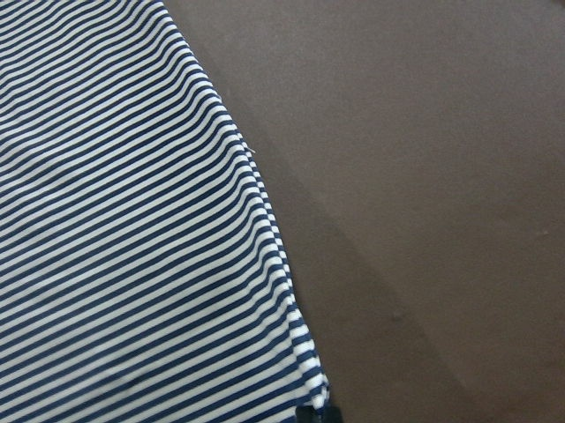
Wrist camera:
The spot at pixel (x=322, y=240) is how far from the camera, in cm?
19.9 centimetres
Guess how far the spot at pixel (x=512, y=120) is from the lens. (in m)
0.199 metres
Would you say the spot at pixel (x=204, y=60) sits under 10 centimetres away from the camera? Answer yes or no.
no
